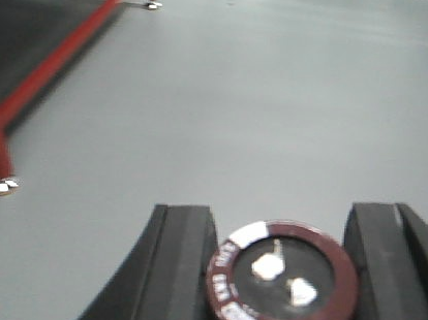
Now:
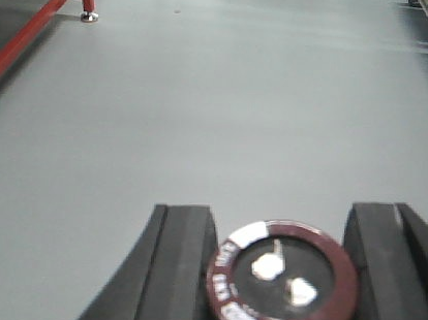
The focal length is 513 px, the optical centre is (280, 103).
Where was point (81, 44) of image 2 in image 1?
[143, 29]
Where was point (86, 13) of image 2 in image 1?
[149, 2]
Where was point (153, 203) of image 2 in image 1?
[205, 166]
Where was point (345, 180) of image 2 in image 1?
[381, 158]
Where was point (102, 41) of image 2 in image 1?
[163, 27]
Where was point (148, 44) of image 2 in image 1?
[203, 31]
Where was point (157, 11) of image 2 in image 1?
[212, 3]
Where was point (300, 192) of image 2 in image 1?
[338, 166]
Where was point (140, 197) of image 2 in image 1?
[193, 160]
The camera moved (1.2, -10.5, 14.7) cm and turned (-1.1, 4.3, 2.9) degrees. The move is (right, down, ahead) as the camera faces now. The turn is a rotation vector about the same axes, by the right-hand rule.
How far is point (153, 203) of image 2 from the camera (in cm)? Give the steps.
In image 1: (205, 166)
Lens distortion: small
With the camera's turn undone = (205, 166) rotated by (1.1, -4.3, -2.9) degrees = (168, 162)
Disparity in y = 162 - 203 = -41 px
Pixels from centre = 162 - 103 = 59 px
Depth = (focal length * move down - pixels from centre * move ahead) / disparity = (513 * (-10.5) - 59 * 14.7) / (-41) = (-5386.5 - 867.3) / (-41) = -6253.8 / (-41) = 152.5 cm
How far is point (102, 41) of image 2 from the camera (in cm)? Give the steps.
In image 1: (163, 27)
Lens distortion: small
With the camera's turn undone = (163, 27) rotated by (1.1, -4.3, -2.9) degrees = (117, 22)
Disparity in y = 22 - 41 = -19 px
Pixels from centre = 22 - 103 = -81 px
Depth = (focal length * move down - pixels from centre * move ahead) / disparity = (513 * (-10.5) - (-81) * 14.7) / (-19) = (-5386.5 - (-1190.7)) / (-19) = -4195.8 / (-19) = 220.8 cm
